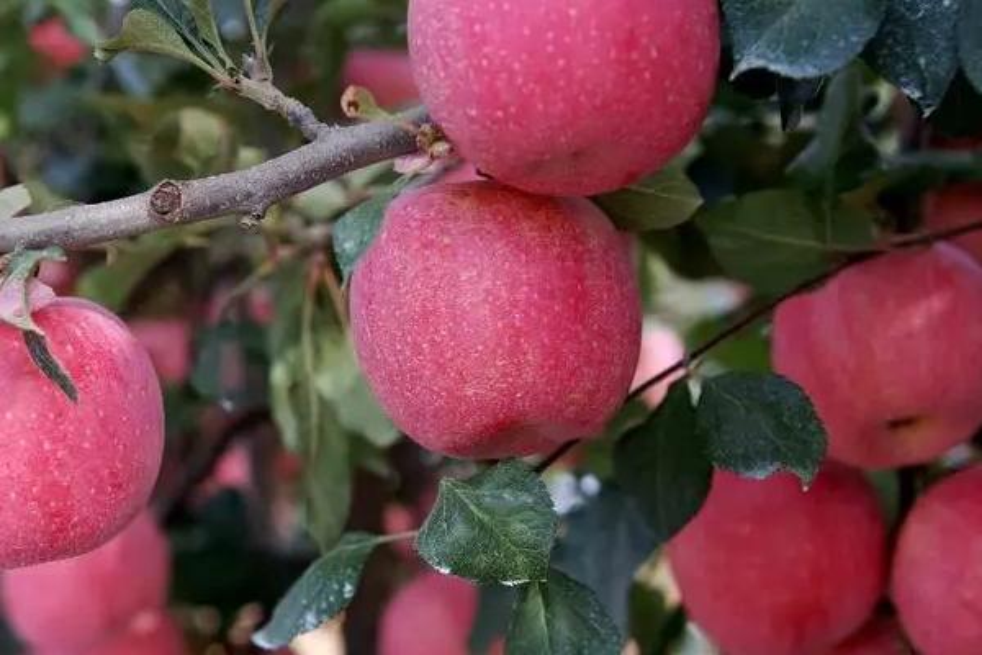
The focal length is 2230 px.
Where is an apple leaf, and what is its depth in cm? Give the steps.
Pixel: (666, 464)
Opposite edges: (662, 542), (671, 385)
Apparent size = sqrt((671 - 662)^2 + (542 - 385)^2) = 157 px
Real size: about 4.9 cm
Distance = focal length * real size / apparent size = 2230 * 4.9 / 157 = 69.6 cm
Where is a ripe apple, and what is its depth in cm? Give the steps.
Pixel: (495, 320)
Opposite edges: (354, 274), (635, 362)
Apparent size = sqrt((635 - 354)^2 + (362 - 274)^2) = 294 px
Real size: about 8.1 cm
Distance = focal length * real size / apparent size = 2230 * 8.1 / 294 = 61.4 cm
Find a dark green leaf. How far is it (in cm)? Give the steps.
Pixel: (781, 236)
Opposite edges: (707, 238), (871, 234)
Apparent size = sqrt((871 - 707)^2 + (238 - 234)^2) = 164 px
Real size: about 5.4 cm
Distance = focal length * real size / apparent size = 2230 * 5.4 / 164 = 73.4 cm
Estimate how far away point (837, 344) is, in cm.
71.6
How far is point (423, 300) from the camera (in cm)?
60.9
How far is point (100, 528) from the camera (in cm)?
62.2
